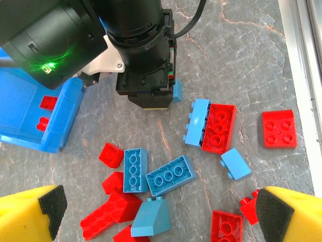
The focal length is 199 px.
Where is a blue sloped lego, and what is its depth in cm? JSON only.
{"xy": [153, 218], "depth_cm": 24.1}
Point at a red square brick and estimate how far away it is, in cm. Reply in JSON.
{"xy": [279, 129], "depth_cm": 22.4}
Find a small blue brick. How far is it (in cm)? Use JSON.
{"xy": [236, 163], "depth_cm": 22.2}
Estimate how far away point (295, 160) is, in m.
0.22
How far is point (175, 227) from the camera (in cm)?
26.3
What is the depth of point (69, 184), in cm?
38.1
